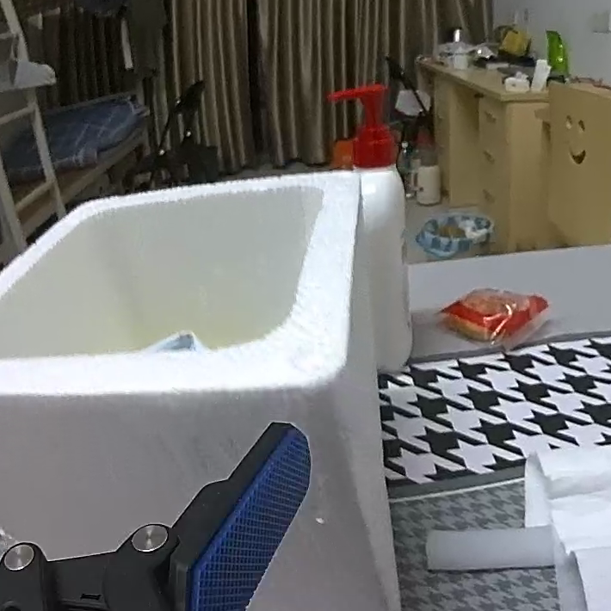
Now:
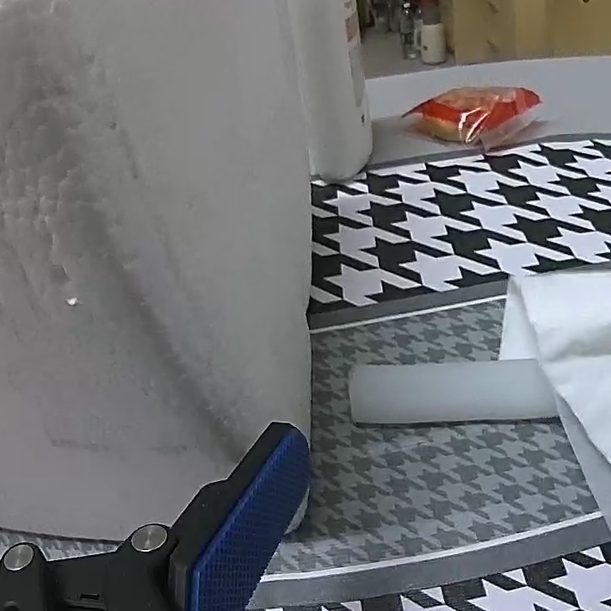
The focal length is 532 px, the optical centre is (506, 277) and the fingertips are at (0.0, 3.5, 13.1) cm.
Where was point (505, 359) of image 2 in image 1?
[530, 526]
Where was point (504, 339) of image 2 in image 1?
[528, 509]
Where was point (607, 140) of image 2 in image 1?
[602, 339]
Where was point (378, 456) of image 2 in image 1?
[447, 592]
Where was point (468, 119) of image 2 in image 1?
[491, 323]
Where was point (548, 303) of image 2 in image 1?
[557, 461]
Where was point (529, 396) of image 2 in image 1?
[549, 550]
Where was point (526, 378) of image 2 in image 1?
[546, 538]
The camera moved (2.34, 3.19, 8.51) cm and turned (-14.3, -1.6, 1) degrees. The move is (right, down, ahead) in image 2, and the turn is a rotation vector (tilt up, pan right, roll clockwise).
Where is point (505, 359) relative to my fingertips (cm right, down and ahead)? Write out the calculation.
Match in image 1: (530, 526)
Lens distortion: too large to triangulate
Depth by eye ≈ 19.5 cm
Right of the camera = (x - centre x) * depth / focal length = (505 - 506) * 19.5 / 532 = 0.0 cm
Down from the camera = (y - centre y) * depth / focal length = (359 - 277) * 19.5 / 532 = 3.0 cm
From the fingertips = (right, down, depth) - fingertips = (0.0, 3.0, 19.5) - (0.0, 3.5, 13.1) = (0.0, -0.5, 6.4) cm
Between the fingers? no
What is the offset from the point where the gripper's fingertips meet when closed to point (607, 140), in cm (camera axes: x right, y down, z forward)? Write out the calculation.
Match in image 1: (602, 339)
Lens distortion: too large to triangulate
Depth by eye ≈ 33.5 cm
Right of the camera ≈ 6.6 cm
Down from the camera ≈ -8.9 cm
From the fingertips = (right, down, depth) - fingertips = (6.6, -8.9, 33.5) - (0.0, 3.5, 13.1) = (6.6, -12.4, 20.4) cm
Between the fingers? no
